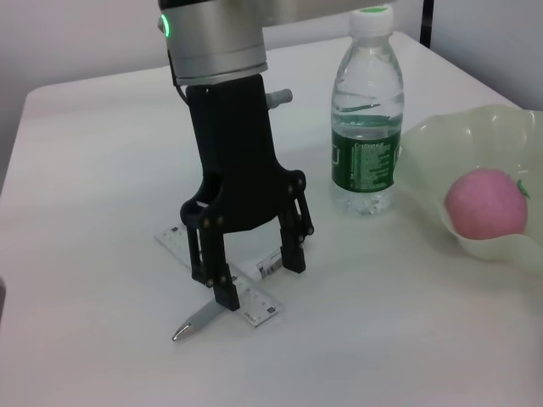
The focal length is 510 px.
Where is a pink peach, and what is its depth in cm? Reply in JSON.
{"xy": [485, 204], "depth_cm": 39.0}
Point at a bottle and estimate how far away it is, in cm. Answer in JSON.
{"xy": [365, 127], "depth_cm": 41.6}
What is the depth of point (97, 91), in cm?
73.5
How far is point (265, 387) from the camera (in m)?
0.333
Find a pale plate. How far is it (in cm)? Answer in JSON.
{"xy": [509, 246], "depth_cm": 36.2}
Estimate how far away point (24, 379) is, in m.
0.350
